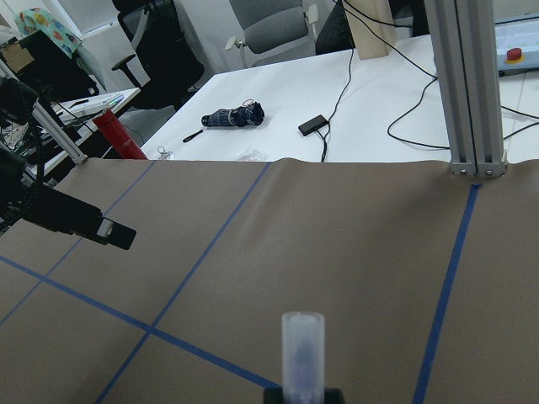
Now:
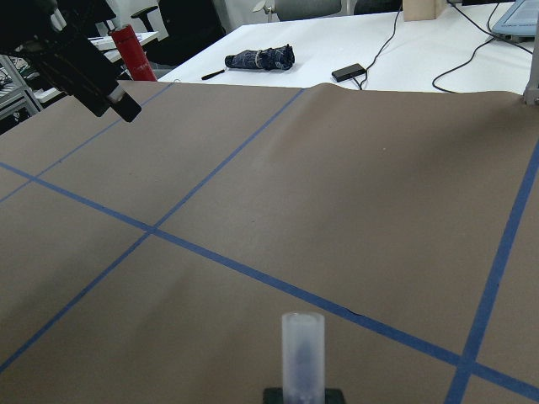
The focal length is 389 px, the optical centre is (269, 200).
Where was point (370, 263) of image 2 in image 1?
[331, 354]
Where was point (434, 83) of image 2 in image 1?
[389, 132]
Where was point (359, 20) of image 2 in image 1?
[319, 61]
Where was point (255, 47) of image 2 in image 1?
[227, 104]
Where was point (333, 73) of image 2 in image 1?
[300, 127]
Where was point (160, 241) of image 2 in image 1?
[159, 341]
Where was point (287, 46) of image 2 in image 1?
[255, 104]
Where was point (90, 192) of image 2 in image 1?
[94, 291]
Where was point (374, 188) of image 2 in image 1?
[332, 273]
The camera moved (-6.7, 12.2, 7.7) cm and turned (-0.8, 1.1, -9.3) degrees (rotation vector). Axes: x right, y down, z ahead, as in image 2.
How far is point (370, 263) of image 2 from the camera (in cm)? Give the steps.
In image 1: (331, 354)
Lens distortion: small
Without the rotation = (331, 354) rotated by (0.8, -1.1, 9.3) degrees = (298, 355)
Shift in y = 355 − 263 = 92 px
Pixels from centre = 355 − 200 = 155 px
Depth = (focal length × move down − pixels from centre × move ahead) / shift = (389 × 12.2 − 155 × 7.7) / 92 = (4745.8 − 1193.5) / 92 = 3552.3 / 92 = 38.6 cm
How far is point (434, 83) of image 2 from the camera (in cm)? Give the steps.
In image 1: (389, 132)
Lens distortion: small
Without the rotation = (389, 132) rotated by (0.8, -1.1, 9.3) degrees = (391, 146)
Shift in y = 146 − 83 = 63 px
Pixels from centre = 146 − 200 = -54 px
Depth = (focal length × move down − pixels from centre × move ahead) / shift = (389 × 12.2 − (-54) × 7.7) / 63 = (4745.8 − (-415.8)) / 63 = 5161.6 / 63 = 81.9 cm
